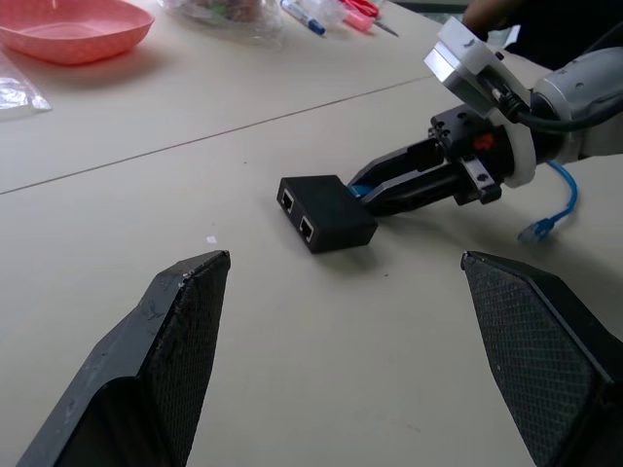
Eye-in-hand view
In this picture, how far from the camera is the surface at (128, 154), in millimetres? 278 mm
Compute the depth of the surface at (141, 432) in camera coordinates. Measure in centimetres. 6.1 cm
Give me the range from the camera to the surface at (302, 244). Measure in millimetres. 245 mm
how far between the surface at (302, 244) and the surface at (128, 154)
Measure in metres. 0.147 m
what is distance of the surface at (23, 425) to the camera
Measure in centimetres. 14.1 cm
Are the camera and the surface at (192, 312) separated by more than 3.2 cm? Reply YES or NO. YES
